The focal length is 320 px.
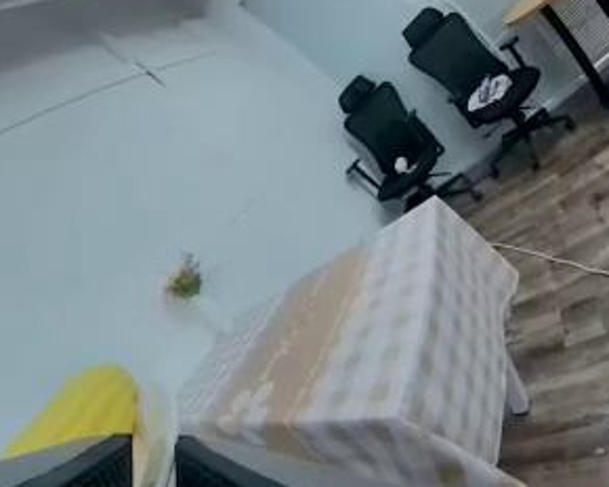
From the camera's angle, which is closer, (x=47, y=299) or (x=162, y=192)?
(x=47, y=299)

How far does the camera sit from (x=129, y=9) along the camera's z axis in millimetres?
2104

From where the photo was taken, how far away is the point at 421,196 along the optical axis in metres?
2.99

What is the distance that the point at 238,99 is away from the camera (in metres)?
2.21

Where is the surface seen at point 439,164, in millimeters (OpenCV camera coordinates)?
(1088, -612, 2665)

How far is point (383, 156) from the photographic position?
2.72 meters

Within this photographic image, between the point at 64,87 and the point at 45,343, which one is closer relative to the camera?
the point at 45,343

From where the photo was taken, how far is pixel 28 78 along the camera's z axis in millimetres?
1186

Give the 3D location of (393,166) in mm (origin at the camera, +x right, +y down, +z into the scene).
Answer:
(723, -600, 2696)

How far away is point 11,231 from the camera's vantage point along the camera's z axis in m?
0.83

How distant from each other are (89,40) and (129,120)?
2.865ft

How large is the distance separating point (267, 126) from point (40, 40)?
1.65m

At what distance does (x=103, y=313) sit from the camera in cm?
95.7

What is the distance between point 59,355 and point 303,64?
2.90 m

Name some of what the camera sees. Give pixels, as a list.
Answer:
- corn [72, 416]

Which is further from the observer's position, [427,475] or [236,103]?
[236,103]

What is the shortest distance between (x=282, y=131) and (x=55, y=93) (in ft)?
5.05

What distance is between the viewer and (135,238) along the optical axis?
118.4 cm
